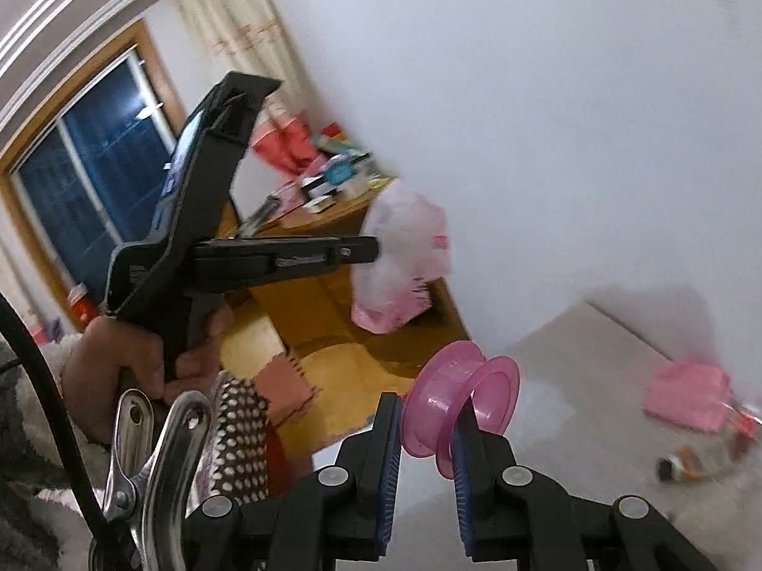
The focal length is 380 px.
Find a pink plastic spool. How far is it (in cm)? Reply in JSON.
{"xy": [459, 405], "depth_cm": 11.3}
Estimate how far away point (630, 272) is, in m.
0.377
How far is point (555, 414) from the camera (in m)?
0.379
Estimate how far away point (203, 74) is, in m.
1.609
